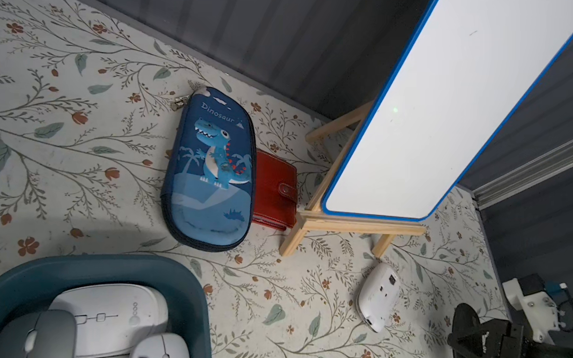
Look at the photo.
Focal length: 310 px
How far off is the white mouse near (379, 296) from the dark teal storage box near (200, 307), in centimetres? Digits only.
27.3

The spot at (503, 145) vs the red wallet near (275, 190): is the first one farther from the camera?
Yes

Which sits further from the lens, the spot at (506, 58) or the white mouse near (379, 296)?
white mouse near (379, 296)

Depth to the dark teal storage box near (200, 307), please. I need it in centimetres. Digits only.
27.6

